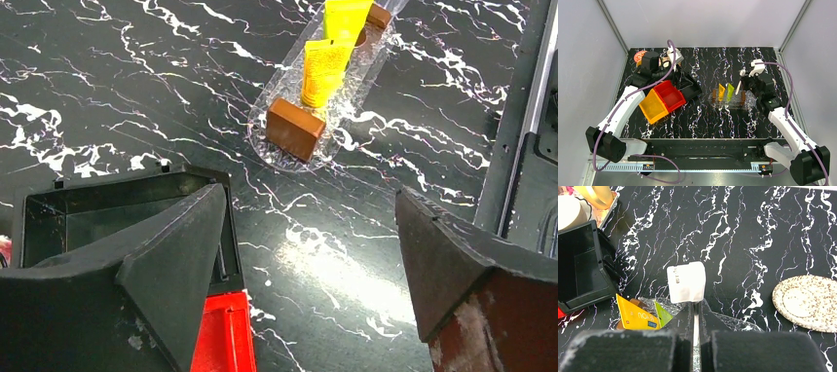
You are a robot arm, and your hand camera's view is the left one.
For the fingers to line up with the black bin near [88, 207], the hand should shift 23 centimeters left.
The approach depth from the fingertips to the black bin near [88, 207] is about 12 centimeters.
